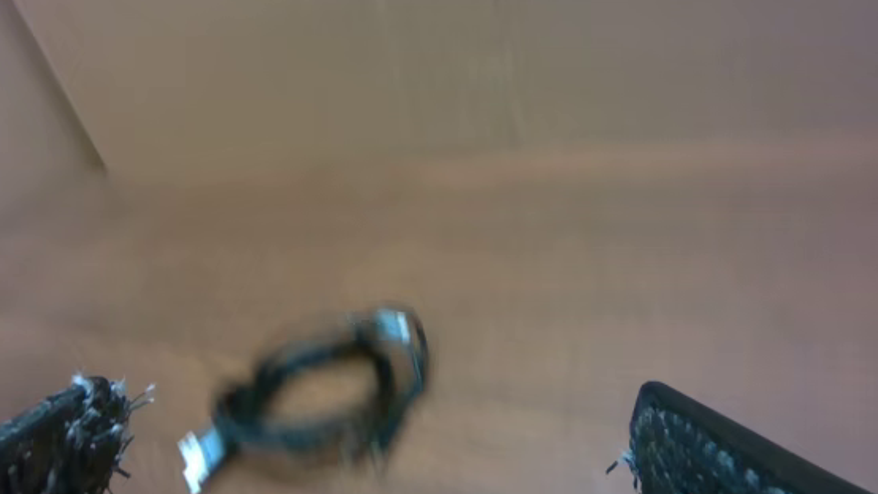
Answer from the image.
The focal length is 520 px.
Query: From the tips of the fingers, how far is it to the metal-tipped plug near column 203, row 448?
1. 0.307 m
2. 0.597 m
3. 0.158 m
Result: 1.
